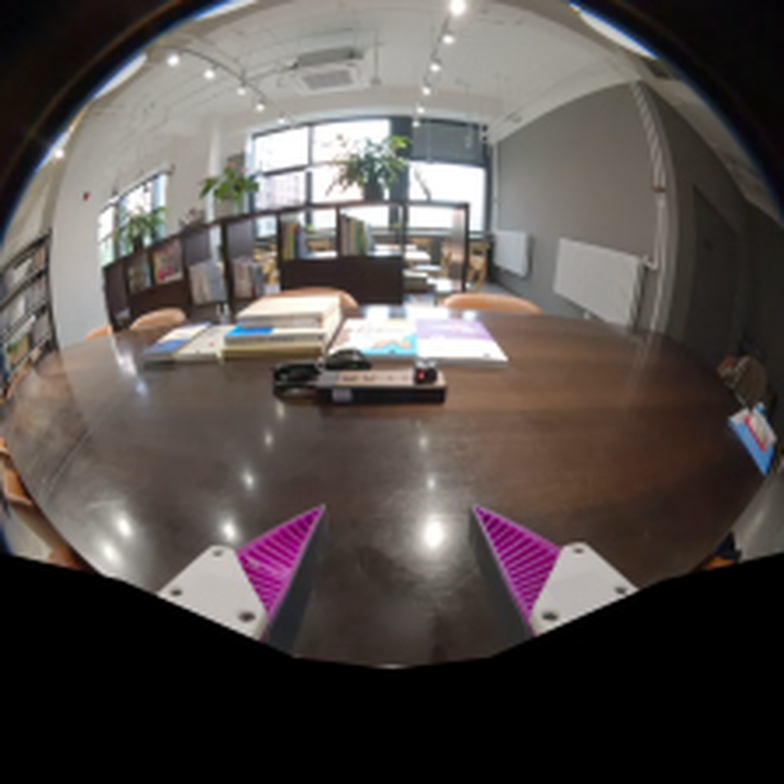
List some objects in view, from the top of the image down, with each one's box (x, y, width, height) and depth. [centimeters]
1. green potted plant: [326, 136, 84, 64], 152.3 cm
2. green potted plant: [200, 164, 59, 50], 162.4 cm
3. white radiator: [494, 231, 34, 45], 475.8 cm
4. white radiator: [553, 238, 95, 88], 232.6 cm
5. wooden chair: [444, 294, 98, 21], 110.0 cm
6. colorful flat book: [238, 294, 102, 35], 69.0 cm
7. stacked book: [220, 298, 120, 59], 70.0 cm
8. wooden chair: [130, 308, 56, 24], 110.8 cm
9. colorful flat book: [416, 318, 92, 46], 71.7 cm
10. colorful flat book: [329, 318, 87, 42], 74.6 cm
11. colorful flat book: [140, 322, 70, 42], 74.7 cm
12. colorful flat book: [175, 326, 59, 34], 73.1 cm
13. power strip: [315, 371, 133, 31], 50.6 cm

